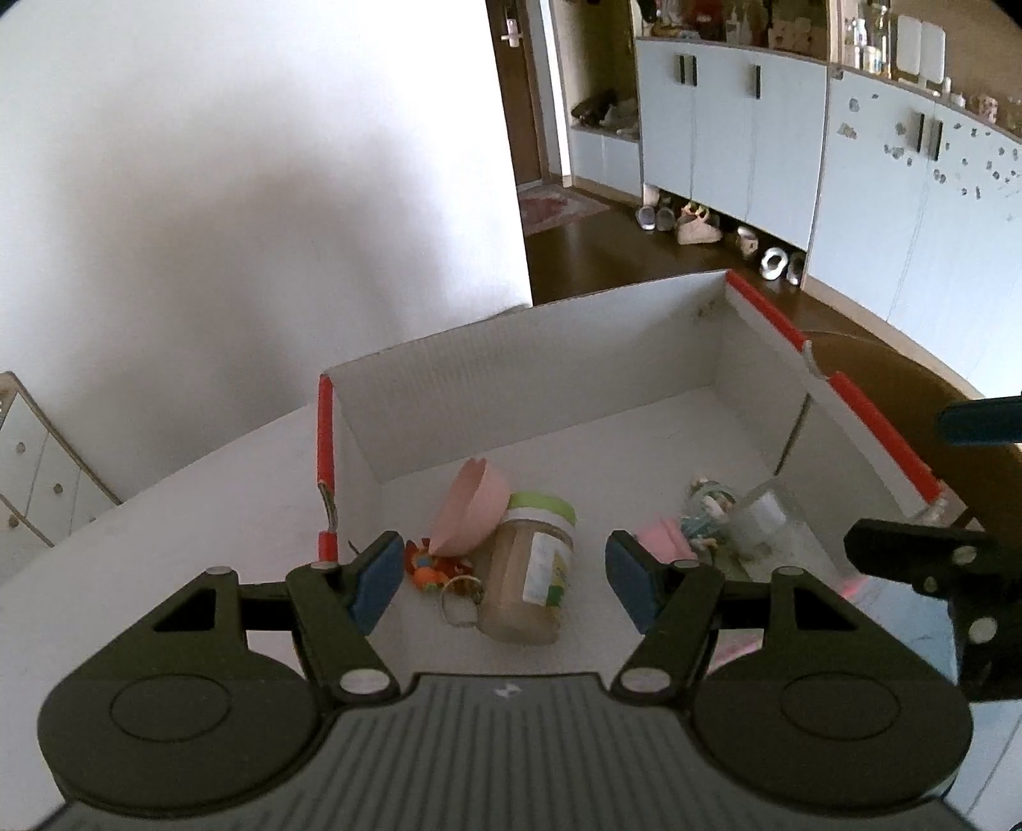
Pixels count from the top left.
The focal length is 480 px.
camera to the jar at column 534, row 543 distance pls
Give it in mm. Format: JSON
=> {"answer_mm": 237}
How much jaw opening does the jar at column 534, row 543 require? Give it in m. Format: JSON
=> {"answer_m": 0.040}
